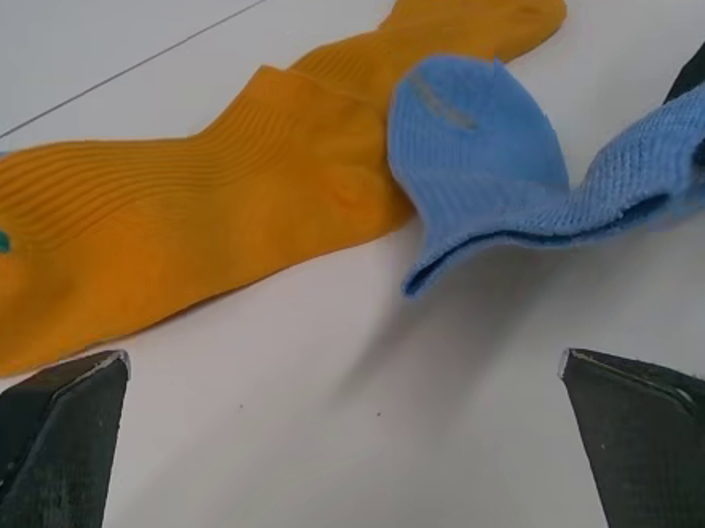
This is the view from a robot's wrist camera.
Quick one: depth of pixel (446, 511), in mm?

182 mm.

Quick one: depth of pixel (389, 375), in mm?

213 mm.

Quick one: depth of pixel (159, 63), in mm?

326 mm.

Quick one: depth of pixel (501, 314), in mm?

234 mm.

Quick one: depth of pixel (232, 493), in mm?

181 mm.

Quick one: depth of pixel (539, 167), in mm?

267 mm.

